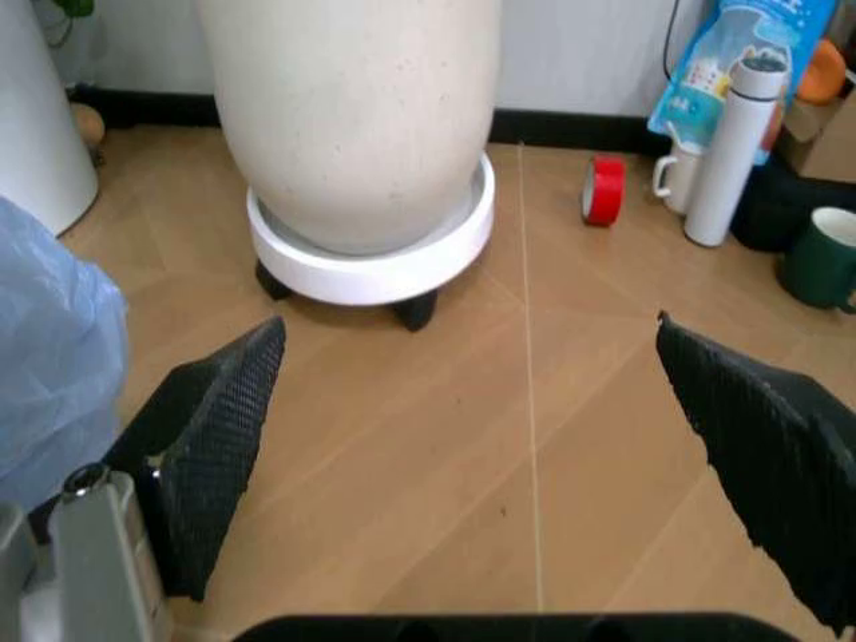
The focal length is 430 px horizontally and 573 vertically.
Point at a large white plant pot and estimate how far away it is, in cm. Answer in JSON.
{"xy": [355, 121], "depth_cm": 46.3}
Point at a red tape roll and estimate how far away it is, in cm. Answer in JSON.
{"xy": [605, 189], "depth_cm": 74.1}
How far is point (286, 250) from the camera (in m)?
0.59
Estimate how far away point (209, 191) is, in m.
0.89
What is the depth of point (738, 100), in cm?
64.8
